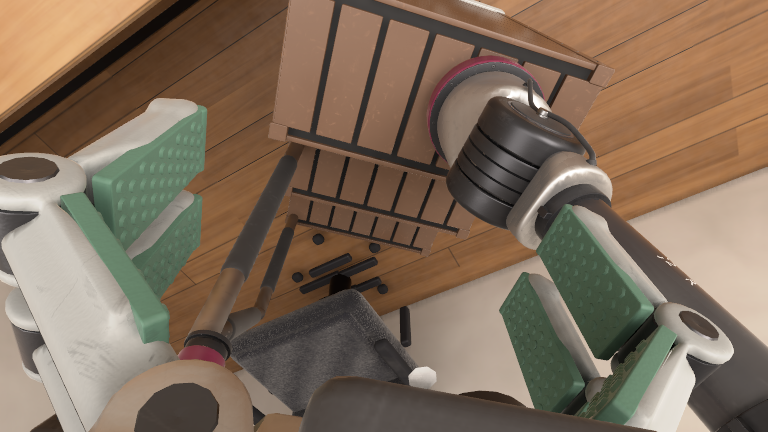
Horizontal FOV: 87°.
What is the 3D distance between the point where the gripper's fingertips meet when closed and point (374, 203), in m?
0.887

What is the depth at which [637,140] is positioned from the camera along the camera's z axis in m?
1.582

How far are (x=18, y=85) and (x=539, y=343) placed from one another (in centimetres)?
100.6

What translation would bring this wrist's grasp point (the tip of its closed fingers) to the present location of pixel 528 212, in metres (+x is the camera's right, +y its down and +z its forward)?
(0.152, -0.006, 0.283)

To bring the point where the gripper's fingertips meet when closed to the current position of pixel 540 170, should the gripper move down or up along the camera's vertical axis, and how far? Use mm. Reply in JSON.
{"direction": "up", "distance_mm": 50}

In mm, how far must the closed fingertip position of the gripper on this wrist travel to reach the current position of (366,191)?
871

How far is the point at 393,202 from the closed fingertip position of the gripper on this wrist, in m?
0.895

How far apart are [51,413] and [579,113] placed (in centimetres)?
222.5

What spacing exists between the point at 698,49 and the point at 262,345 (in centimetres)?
181.7

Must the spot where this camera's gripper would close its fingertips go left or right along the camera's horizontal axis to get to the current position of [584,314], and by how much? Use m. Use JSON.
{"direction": "right", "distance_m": 0.058}

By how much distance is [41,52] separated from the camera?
2.375ft

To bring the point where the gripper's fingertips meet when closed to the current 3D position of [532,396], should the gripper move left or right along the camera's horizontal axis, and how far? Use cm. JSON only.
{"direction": "right", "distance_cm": 4.9}

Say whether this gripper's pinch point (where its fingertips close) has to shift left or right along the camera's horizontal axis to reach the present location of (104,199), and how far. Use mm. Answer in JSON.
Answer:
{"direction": "left", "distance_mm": 51}

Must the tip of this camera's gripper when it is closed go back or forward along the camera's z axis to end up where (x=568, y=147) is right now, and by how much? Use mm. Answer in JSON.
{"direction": "forward", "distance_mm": 287}

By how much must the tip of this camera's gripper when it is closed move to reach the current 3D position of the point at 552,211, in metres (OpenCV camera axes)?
(0.170, -0.007, 0.266)

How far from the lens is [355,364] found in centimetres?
140.7

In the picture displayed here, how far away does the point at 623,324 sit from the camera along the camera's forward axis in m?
0.097

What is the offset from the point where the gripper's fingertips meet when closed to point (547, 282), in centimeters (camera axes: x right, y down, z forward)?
(6.1, 2.1, 0.7)

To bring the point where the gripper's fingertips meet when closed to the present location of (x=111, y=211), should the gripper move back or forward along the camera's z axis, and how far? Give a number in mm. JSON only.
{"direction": "back", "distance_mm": 56}

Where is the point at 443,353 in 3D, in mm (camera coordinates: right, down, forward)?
(255, 589, 1735)
